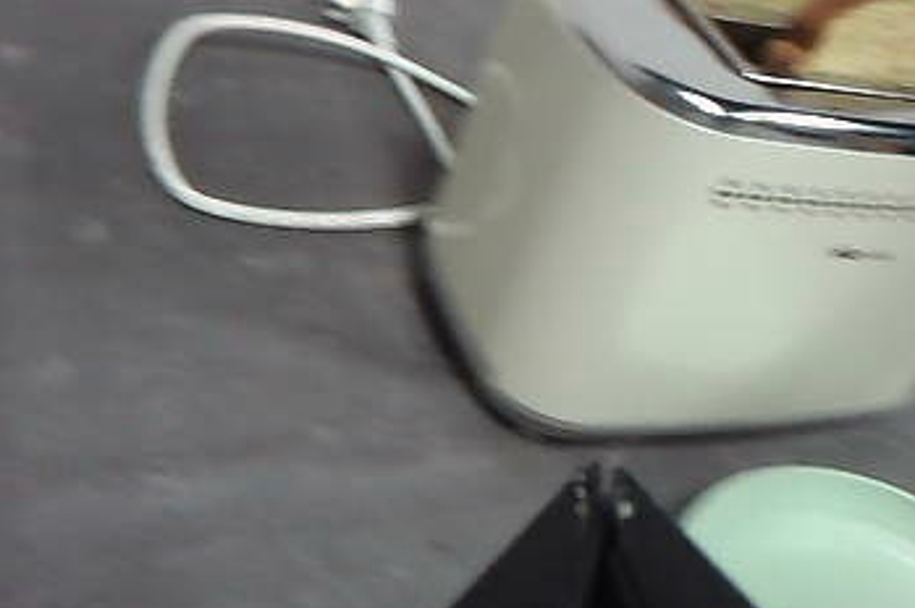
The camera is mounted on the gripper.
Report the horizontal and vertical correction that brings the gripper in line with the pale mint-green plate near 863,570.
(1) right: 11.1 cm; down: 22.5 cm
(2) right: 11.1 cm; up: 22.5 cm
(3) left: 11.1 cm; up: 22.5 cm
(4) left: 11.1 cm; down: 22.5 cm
1

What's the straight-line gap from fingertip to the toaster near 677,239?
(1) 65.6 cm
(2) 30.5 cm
2

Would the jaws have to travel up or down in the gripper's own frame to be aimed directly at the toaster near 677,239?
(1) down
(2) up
1

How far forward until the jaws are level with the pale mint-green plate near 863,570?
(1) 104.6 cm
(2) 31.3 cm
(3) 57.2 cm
2

